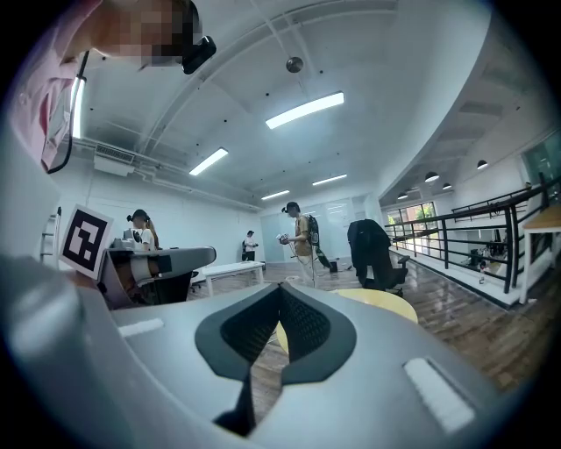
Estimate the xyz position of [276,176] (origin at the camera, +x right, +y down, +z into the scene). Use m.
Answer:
(-0.162, -1.649, 4.663)

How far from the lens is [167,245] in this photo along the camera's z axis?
110.47 inches

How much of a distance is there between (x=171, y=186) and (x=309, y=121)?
3739mm

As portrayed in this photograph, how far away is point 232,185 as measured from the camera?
4.745 m

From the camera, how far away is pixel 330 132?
9.087ft

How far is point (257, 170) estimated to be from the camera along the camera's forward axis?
4157 mm

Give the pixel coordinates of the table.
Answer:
(386,306)

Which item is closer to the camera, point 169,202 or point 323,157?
point 169,202

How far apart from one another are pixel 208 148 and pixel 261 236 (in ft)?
13.030

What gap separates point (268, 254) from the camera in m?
5.552

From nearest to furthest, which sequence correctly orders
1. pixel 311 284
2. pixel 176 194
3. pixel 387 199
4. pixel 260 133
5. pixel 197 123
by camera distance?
pixel 311 284 < pixel 197 123 < pixel 260 133 < pixel 176 194 < pixel 387 199

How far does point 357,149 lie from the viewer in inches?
132.37

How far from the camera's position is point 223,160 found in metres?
3.382

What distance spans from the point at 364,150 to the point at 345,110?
175.5 cm

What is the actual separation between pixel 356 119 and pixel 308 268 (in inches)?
129.09

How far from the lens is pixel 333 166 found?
4.241m

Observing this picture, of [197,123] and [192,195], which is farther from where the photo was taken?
[192,195]

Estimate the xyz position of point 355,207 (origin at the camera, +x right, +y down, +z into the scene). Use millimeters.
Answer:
(2630, -519, 4313)
